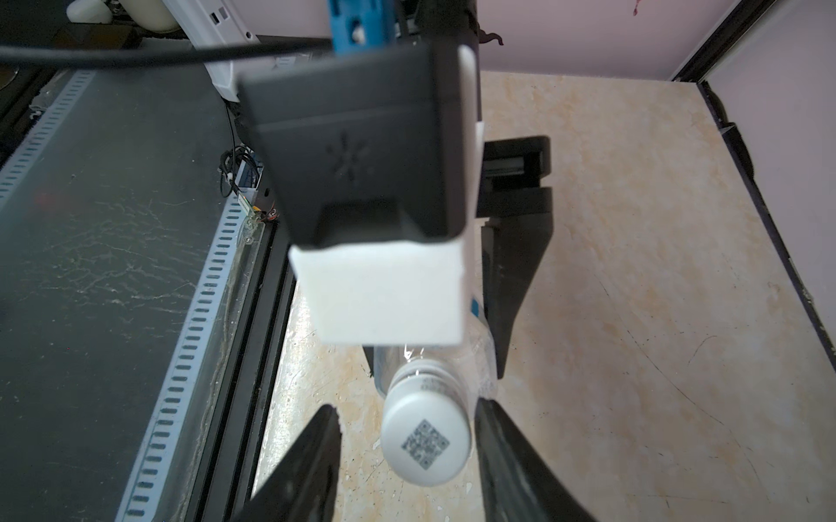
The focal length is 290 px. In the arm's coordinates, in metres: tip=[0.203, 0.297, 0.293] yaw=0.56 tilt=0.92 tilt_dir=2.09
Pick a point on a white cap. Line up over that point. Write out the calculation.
White cap: pixel (425, 426)
Going straight down, the gripper lands at: (409, 417)
Error right in the image ≈ 0.005 m
Error up in the image ≈ -0.002 m
Image right, in the arm's axes = (cos(yaw), sin(yaw)) = (cos(0.56), sin(0.56)) = (0.847, 0.531)
Image up, in the arm's axes = (-sin(yaw), cos(yaw)) = (-0.531, 0.847)
Move = error right × image right + error up × image up = 0.005 × (0.847, 0.531) + (-0.002) × (-0.531, 0.847) = (0.005, 0.001) m
Goal = tip + move = (0.203, 0.297) + (0.005, 0.001) = (0.208, 0.298) m
Length of the move = √(0.005² + 0.001²) = 0.005 m
Lined up to begin with (within 0.02 m)? 0.005 < 0.02, so yes
